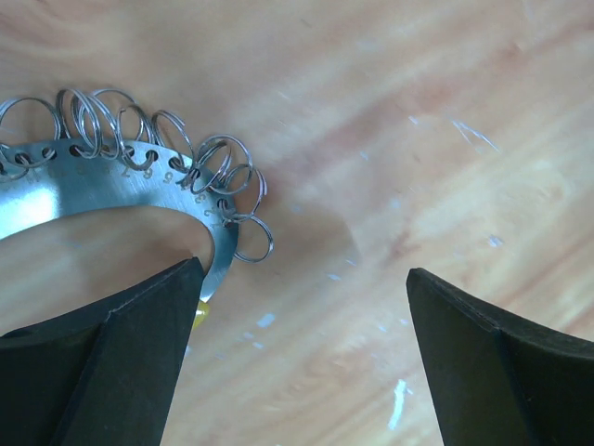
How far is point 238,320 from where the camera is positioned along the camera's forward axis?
0.541ft

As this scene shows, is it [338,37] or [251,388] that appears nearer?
[338,37]

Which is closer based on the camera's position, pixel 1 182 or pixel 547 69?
pixel 1 182

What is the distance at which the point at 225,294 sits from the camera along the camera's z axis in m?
0.159

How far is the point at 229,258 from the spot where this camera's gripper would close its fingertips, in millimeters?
32

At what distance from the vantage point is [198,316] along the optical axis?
157 mm

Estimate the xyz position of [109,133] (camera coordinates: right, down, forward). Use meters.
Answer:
(-0.069, -0.033, 0.128)

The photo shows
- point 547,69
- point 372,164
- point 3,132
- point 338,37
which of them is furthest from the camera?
point 547,69

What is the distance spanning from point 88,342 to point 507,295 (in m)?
0.228

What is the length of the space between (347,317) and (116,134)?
132 millimetres

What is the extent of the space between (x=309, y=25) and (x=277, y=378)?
0.527 ft

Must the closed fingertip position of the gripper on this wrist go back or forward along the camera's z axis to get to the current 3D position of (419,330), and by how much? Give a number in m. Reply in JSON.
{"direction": "back", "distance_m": 0.018}

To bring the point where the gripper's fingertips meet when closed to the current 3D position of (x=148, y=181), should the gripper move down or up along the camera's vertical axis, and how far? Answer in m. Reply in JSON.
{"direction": "up", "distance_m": 0.035}

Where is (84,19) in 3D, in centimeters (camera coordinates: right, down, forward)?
(-7.1, -6.7, 11.7)

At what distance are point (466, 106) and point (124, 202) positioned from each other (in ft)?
0.525

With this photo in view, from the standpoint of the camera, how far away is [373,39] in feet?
0.497

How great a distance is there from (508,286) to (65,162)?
0.238 meters

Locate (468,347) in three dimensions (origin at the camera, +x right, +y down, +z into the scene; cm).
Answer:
(4.3, 3.1, 9.2)

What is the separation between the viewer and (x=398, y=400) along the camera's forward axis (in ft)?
0.705

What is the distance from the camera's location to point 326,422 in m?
0.200

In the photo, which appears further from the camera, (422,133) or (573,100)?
(573,100)

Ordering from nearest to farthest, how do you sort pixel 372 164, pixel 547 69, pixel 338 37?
1. pixel 338 37
2. pixel 372 164
3. pixel 547 69

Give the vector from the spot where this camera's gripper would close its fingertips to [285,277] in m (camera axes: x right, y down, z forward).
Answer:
(-0.007, 0.005, 0.018)

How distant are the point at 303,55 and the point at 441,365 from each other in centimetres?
12.3

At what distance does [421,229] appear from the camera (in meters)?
0.187

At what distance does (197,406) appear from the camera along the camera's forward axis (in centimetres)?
17.0

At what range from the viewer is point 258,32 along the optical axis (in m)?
0.136
